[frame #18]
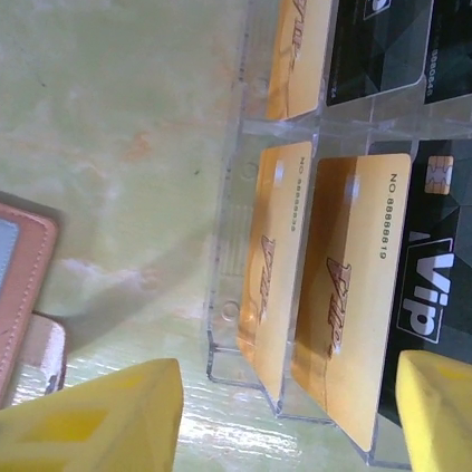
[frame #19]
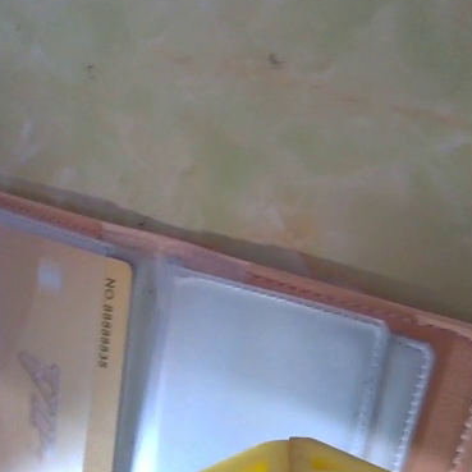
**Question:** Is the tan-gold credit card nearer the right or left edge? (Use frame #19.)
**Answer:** Left.

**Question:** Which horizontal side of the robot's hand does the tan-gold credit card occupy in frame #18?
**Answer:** Right.

